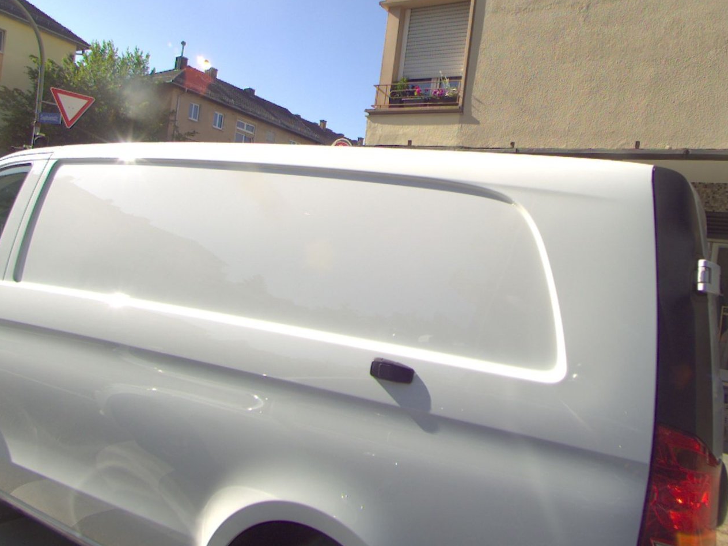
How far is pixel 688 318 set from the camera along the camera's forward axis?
1273mm

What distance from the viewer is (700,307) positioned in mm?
1214

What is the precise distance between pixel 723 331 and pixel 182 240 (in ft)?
5.67

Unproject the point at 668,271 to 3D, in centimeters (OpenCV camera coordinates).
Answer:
(62, 0, 113)

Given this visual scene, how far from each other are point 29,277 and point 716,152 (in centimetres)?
587

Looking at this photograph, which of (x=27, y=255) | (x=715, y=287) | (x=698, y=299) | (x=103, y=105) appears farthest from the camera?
(x=103, y=105)

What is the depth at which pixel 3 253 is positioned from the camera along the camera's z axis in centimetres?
264

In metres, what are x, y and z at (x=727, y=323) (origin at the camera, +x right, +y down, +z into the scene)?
(0.82, 0.11, 1.26)

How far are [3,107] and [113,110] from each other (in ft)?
16.7

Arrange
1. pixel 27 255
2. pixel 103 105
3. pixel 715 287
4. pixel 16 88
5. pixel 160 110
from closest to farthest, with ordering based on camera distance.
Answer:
pixel 715 287
pixel 27 255
pixel 103 105
pixel 16 88
pixel 160 110

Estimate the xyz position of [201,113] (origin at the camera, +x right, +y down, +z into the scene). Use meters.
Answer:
(-12.73, -12.08, 44.99)

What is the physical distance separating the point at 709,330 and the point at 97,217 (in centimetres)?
224

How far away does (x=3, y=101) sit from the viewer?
30023 millimetres

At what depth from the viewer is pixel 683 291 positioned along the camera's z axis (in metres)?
1.23

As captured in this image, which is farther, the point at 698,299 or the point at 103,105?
the point at 103,105

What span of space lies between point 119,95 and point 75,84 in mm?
5311

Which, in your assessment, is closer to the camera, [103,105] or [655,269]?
[655,269]

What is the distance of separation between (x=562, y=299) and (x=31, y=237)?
2308 mm

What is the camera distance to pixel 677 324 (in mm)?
1271

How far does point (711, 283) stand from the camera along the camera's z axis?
48.4 inches

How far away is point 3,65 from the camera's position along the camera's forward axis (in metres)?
33.2

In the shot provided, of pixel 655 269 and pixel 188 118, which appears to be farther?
pixel 188 118

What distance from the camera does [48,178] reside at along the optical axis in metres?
2.68
